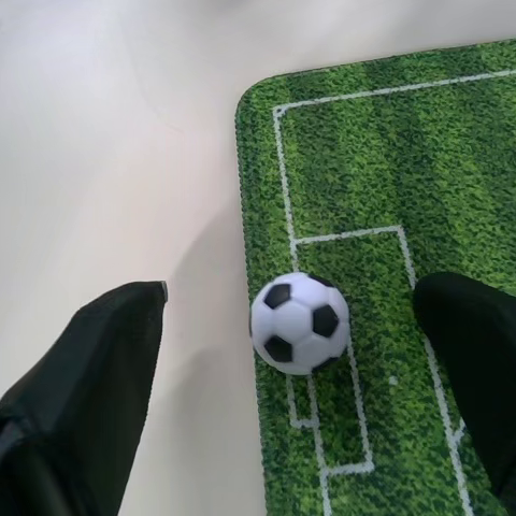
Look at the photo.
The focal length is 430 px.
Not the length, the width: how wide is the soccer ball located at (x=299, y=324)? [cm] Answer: Close to 2.3 cm.
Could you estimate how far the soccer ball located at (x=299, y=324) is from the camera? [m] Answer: 0.092 m from the camera.
